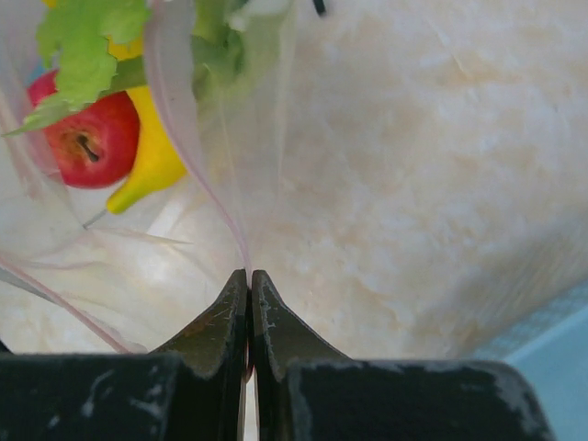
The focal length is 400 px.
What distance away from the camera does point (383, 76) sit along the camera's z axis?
351mm

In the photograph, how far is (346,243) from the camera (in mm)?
335

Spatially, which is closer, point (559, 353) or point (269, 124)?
point (559, 353)

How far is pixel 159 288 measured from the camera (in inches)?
14.14

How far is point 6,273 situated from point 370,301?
0.370 meters

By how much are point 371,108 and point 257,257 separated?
0.162 metres

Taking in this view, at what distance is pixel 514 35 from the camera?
33.6cm

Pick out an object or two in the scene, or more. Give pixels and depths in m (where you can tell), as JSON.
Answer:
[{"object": "lettuce leaf", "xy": [84, 47]}, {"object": "apple", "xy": [90, 137], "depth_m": 0.231}]

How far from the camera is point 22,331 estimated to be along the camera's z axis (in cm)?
37.8

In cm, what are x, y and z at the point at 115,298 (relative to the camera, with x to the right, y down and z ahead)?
(-17.1, 7.4, 36.6)

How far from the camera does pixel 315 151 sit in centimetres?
35.2

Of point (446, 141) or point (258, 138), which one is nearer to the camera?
point (446, 141)

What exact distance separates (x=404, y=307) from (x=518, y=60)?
0.718 ft

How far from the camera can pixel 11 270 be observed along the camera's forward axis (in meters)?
0.391

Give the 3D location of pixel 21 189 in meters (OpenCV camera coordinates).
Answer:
(-0.295, -0.033, 0.405)

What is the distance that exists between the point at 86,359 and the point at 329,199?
0.316 meters

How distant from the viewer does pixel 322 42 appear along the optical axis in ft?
1.200

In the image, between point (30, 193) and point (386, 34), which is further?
point (30, 193)
